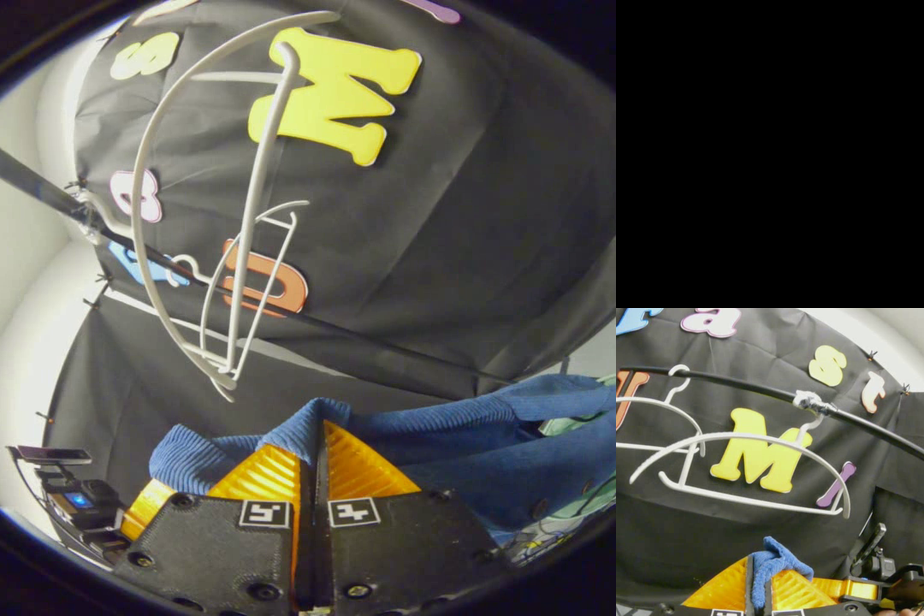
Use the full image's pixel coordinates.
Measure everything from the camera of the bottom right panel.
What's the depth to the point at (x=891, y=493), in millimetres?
927
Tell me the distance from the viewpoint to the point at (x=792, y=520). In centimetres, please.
76.4
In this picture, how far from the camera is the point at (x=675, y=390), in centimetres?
30.1
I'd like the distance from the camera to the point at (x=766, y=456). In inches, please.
26.9
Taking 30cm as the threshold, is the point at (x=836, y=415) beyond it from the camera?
Nope
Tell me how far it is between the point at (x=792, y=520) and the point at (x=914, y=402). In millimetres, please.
1007
